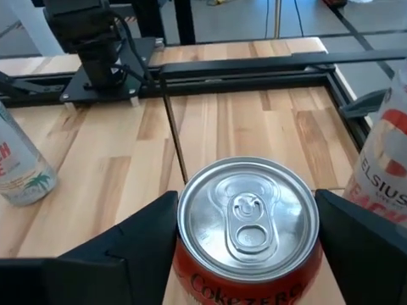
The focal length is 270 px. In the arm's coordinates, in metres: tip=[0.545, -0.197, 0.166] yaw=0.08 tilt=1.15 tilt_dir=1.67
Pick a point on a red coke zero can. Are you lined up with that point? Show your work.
Red coke zero can: pixel (246, 225)
Where the gripper would land, going straight down: (251, 200)
Error right in the picture ≈ -0.003 m
Error up in the picture ≈ -0.014 m
Picture right, in the arm's axes = (cos(yaw), sin(yaw)) = (cos(0.08), sin(0.08)) = (0.997, 0.080)
Picture up, in the arm's axes = (-sin(yaw), cos(yaw)) = (-0.080, 0.997)
Move = error right · picture right + error up · picture up = -0.003 · (0.997, 0.080) + (-0.014) · (-0.080, 0.997) = (-0.002, -0.014) m
Goal = tip + move = (0.545, -0.197) + (-0.002, -0.014) = (0.543, -0.211) m
Distance to move = √((-0.002)² + (-0.014)²) = 0.014 m
Lined up (within 0.02 m)? 0.014 < 0.02, so yes
